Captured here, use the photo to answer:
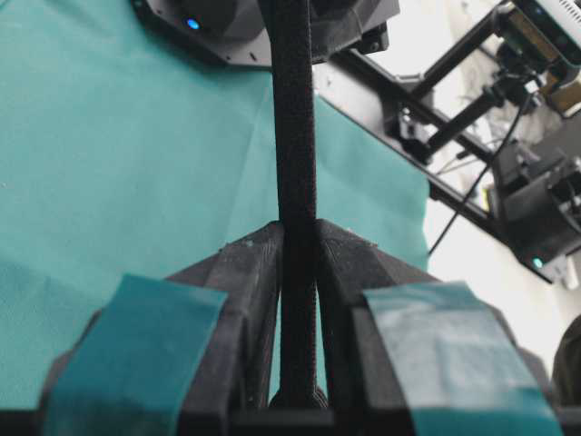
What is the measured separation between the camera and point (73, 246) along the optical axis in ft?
1.311

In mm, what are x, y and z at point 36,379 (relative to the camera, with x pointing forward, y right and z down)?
(334, -142, 96)

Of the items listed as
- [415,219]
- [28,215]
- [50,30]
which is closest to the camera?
[28,215]

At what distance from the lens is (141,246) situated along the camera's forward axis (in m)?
0.436

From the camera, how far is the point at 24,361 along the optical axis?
1.100 ft

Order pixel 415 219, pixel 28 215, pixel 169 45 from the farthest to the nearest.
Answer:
1. pixel 415 219
2. pixel 169 45
3. pixel 28 215

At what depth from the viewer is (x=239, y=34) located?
0.646m

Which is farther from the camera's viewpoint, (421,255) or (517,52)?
(421,255)

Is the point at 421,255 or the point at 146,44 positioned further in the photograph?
the point at 421,255

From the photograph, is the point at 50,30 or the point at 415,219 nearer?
the point at 50,30

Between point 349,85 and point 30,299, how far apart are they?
0.659m

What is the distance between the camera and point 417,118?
3.400 feet

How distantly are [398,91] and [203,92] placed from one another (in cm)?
52.7

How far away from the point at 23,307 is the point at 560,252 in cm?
77.2

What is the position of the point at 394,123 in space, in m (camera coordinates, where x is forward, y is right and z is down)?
(0.960, 0.188, -0.152)

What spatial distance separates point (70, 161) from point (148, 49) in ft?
0.611

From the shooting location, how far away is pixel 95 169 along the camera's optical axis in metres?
0.452

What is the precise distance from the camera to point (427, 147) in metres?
0.987

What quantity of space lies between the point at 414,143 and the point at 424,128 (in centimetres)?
7.8

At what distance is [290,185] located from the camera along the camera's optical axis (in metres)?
0.155

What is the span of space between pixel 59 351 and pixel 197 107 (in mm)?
300

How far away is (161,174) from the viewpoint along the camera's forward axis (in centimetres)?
49.3

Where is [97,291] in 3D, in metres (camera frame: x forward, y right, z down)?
(0.391, -0.124, 0.052)
